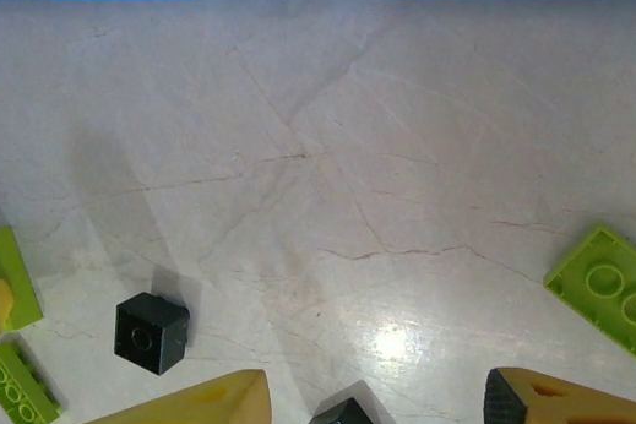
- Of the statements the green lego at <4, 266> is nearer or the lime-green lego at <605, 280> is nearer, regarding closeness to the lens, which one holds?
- the lime-green lego is nearer
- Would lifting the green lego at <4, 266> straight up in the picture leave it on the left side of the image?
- yes
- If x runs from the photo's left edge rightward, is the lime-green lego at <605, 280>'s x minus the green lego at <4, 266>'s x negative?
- no
